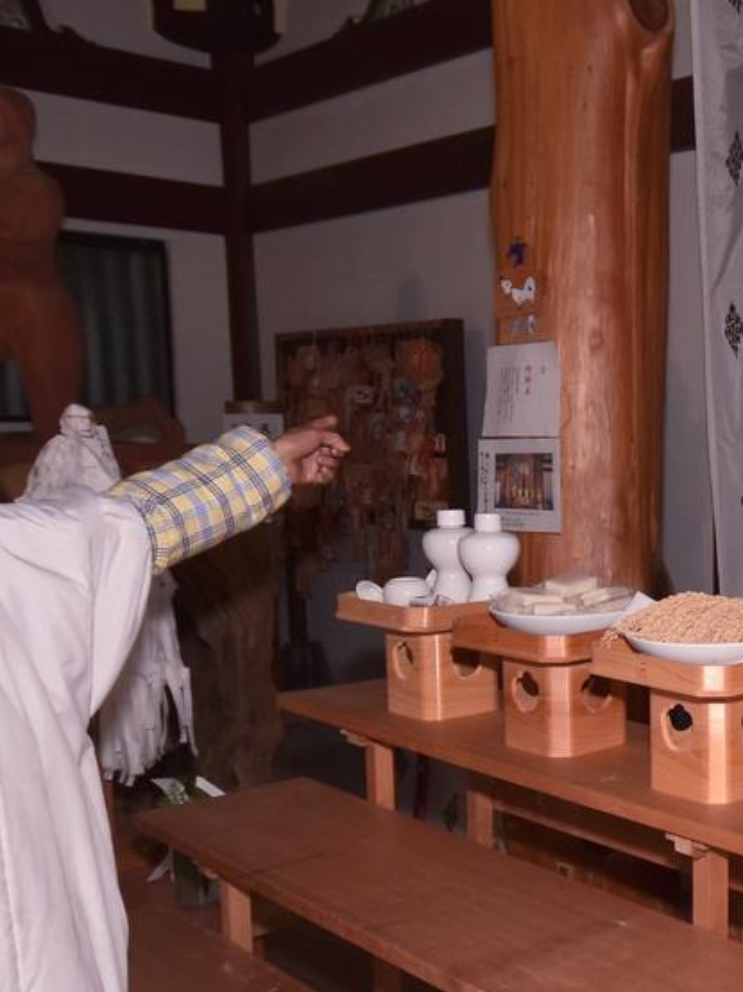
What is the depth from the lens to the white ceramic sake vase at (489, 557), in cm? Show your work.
Opposite edges: (488, 513), (488, 602)
Physical size across the view ≈ 17.3 cm
Size in the image = 602 - 513 = 89 px
Focal length ≈ 1180 px
Distance = focal length * physical size / size in the image = 1180 * 17.3 / 89 = 229.4 cm
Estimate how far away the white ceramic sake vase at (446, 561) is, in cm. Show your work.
Opposite edges: (444, 509), (448, 603)
Physical size across the view ≈ 18.7 cm
Size in the image = sqrt((448 - 444)^2 + (603 - 509)^2) = 94 px
Distance = focal length * physical size / size in the image = 1180 * 18.7 / 94 = 234.7 cm
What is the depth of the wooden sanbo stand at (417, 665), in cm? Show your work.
Opposite edges: (339, 595), (497, 709)
Physical size across the view ≈ 38.6 cm
Size in the image = sqrt((497 - 339)^2 + (709 - 595)^2) = 195 px
Distance = focal length * physical size / size in the image = 1180 * 38.6 / 195 = 233.6 cm
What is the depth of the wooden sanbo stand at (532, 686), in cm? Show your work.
Opposite edges: (454, 638), (603, 638)
Physical size across the view ≈ 26.1 cm
Size in the image = 603 - 454 = 149 px
Distance = focal length * physical size / size in the image = 1180 * 26.1 / 149 = 206.7 cm
